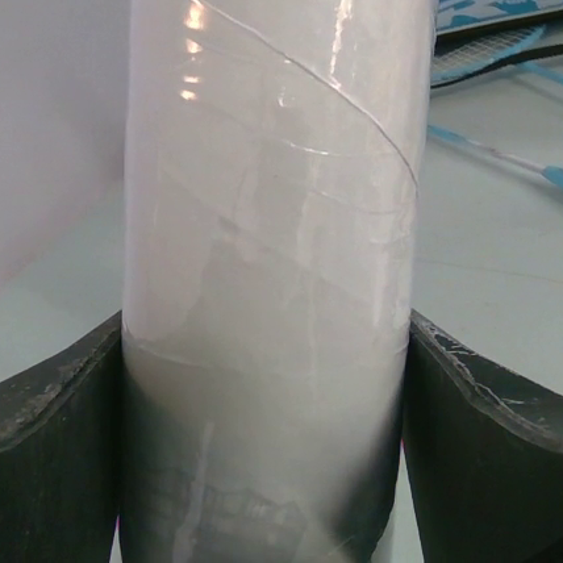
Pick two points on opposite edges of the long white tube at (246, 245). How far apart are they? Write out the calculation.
Actual size ≈ 5.3 cm
Edges: (126, 242), (412, 251)
Size in pixels = √((412 − 126)² + (251 − 242)²) = 286 px
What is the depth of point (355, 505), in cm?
10.8
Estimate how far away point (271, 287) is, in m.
0.095
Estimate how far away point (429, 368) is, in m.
0.110
